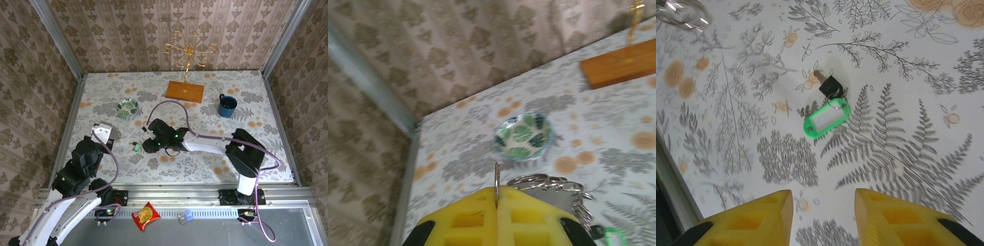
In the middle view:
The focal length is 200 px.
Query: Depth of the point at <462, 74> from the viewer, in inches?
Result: approximately 25.9 inches
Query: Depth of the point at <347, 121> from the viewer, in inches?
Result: approximately 19.3 inches
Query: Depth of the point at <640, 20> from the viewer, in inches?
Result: approximately 25.0 inches
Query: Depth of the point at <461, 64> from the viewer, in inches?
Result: approximately 25.1 inches
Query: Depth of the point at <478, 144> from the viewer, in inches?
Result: approximately 20.2 inches
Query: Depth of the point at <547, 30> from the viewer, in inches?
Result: approximately 24.1 inches
